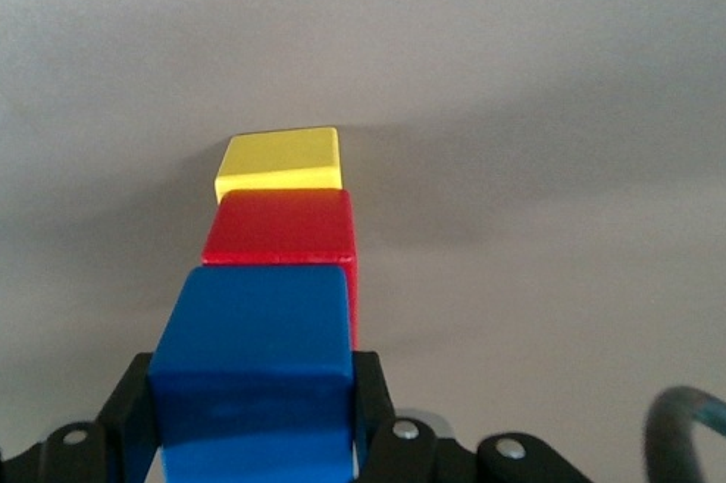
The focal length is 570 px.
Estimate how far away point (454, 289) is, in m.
0.295
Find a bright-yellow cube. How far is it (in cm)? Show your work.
Pixel: (281, 163)
Endpoints: (220, 169), (340, 156)
Apparent size = √((340 − 220)² + (169 − 156)²) = 121 px
Actual size ≈ 4.9 cm
Depth = focal length × actual size ÷ apparent size = 570 × 4.9 ÷ 121 = 23.1 cm
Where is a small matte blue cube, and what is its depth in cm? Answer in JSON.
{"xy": [256, 367], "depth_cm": 13.4}
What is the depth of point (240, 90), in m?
0.257
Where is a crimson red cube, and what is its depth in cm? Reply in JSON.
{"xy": [282, 228], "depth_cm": 19.4}
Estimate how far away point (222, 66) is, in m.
0.253
